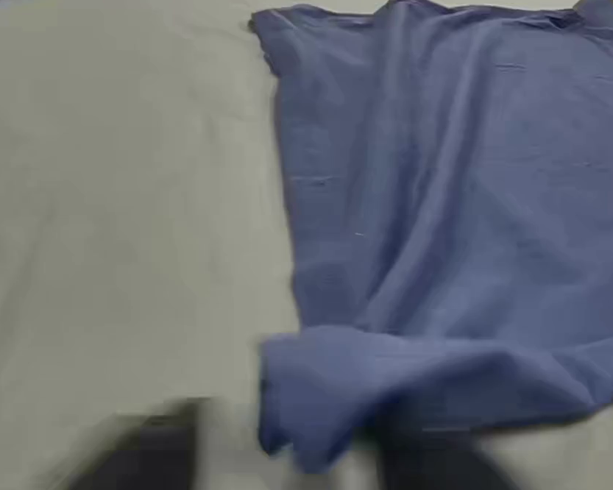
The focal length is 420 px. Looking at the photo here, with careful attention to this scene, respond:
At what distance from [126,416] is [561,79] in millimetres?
410

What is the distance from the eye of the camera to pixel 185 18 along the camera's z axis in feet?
1.353

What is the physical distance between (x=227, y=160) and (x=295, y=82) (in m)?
0.096

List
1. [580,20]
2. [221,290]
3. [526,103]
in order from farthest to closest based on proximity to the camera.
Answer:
[580,20], [526,103], [221,290]

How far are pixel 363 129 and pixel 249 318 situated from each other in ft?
0.496

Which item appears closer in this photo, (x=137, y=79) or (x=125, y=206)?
(x=125, y=206)

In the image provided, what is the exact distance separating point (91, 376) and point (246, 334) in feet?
0.240

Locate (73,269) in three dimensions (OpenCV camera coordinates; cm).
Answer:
(-12.3, 1.5, 20.1)

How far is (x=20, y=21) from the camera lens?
50.9 cm

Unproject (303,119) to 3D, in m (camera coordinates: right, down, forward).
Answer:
(-0.002, -0.085, 0.275)

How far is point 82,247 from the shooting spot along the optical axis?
0.688 feet

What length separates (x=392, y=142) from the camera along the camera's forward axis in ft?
0.841

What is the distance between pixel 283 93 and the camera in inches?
11.61

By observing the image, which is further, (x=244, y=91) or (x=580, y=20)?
(x=580, y=20)

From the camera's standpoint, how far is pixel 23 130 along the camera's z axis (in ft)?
0.940

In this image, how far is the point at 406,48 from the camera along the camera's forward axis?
33.5 cm

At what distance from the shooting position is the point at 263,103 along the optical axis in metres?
0.290

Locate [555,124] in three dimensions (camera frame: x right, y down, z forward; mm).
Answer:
(193, -89, 278)

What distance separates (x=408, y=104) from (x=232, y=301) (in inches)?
7.50

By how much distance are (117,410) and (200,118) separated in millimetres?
201

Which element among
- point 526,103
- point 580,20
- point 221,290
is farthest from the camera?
point 580,20

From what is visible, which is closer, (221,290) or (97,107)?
(221,290)

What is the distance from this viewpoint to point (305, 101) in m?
0.287
